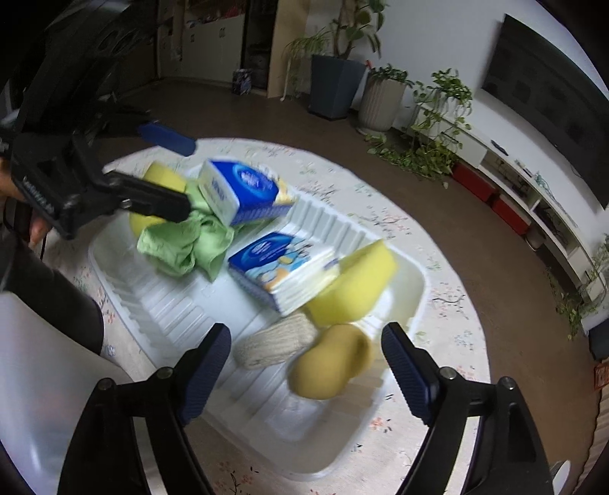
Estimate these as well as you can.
- For a 10 millimetres opening, is the beige knitted roll at x=274, y=343 narrow enough?
- no
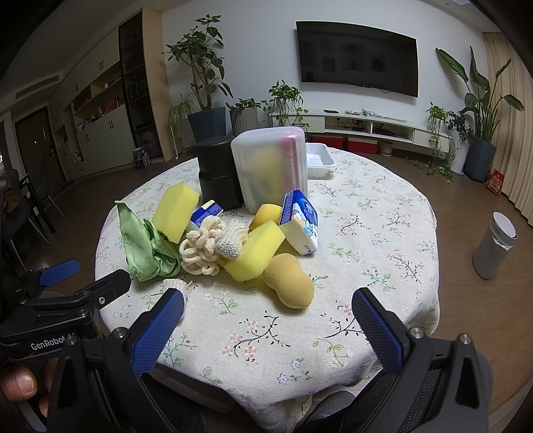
- For a 21 millimetres opening, is the orange sponge at x=289, y=279 narrow enough?
- no
